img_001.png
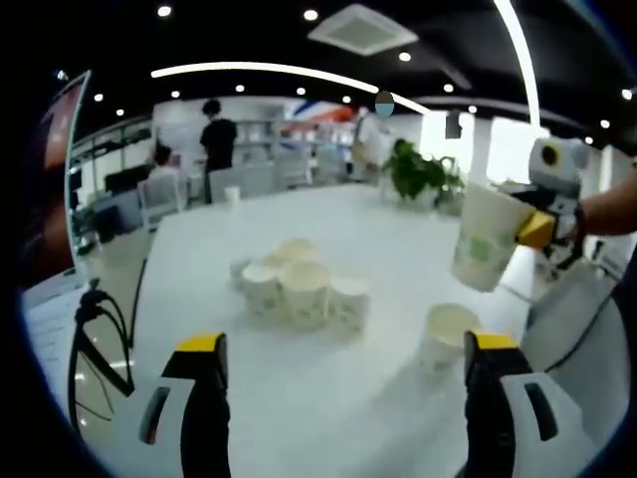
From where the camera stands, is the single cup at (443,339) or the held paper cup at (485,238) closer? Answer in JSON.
{"answer": "held paper cup"}
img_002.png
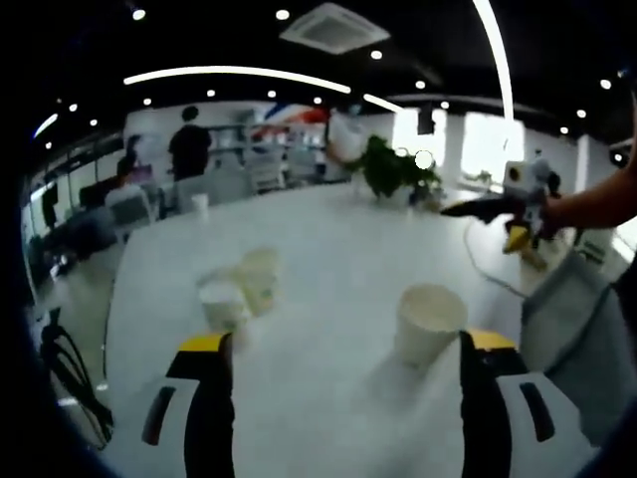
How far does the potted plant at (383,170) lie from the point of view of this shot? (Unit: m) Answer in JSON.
{"answer_m": 0.815}
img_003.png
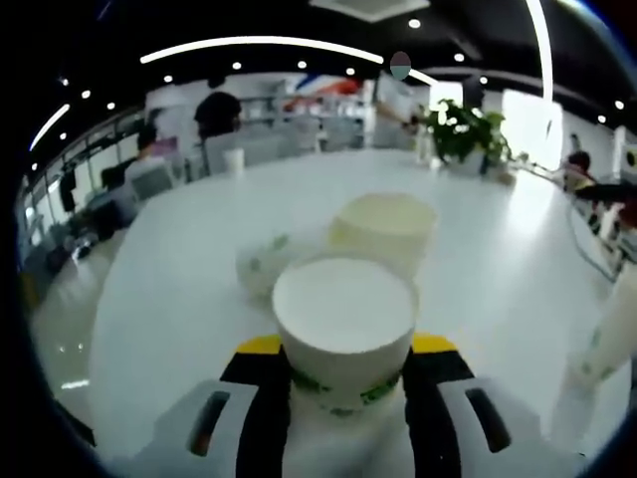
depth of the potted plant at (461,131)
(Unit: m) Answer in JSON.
{"answer_m": 0.566}
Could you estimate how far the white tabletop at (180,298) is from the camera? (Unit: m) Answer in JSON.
{"answer_m": 0.175}
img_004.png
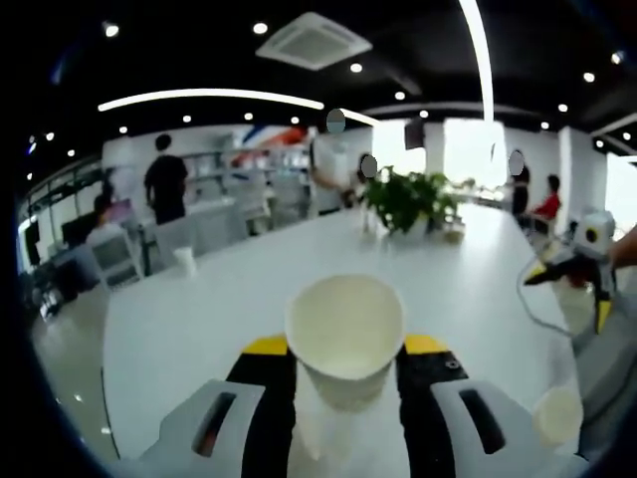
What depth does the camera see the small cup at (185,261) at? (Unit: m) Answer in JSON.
{"answer_m": 0.564}
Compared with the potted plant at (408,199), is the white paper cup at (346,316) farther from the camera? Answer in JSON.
{"answer": false}
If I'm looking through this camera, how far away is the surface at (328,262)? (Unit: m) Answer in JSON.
{"answer_m": 0.666}
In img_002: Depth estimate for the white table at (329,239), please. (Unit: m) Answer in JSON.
{"answer_m": 0.574}
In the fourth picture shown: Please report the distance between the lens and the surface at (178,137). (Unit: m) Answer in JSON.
{"answer_m": 3.116}
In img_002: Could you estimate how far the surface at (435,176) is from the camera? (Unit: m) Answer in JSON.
{"answer_m": 0.827}
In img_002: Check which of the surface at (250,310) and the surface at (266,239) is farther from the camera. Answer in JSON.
{"answer": "surface at (266,239)"}
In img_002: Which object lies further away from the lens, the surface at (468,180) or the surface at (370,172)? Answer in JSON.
{"answer": "surface at (468,180)"}
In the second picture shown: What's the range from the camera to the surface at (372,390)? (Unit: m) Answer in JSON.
{"answer_m": 0.195}
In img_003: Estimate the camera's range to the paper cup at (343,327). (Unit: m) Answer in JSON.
{"answer_m": 0.064}
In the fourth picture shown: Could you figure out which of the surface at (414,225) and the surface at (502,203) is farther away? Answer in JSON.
{"answer": "surface at (502,203)"}
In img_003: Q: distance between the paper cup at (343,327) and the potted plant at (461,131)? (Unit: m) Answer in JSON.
{"answer_m": 0.774}
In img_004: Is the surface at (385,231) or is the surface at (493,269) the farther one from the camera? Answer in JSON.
{"answer": "surface at (385,231)"}
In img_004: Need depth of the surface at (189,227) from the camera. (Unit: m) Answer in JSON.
{"answer_m": 0.724}
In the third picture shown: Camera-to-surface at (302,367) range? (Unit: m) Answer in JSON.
{"answer_m": 0.070}
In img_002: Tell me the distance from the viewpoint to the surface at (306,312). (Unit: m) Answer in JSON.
{"answer_m": 0.315}
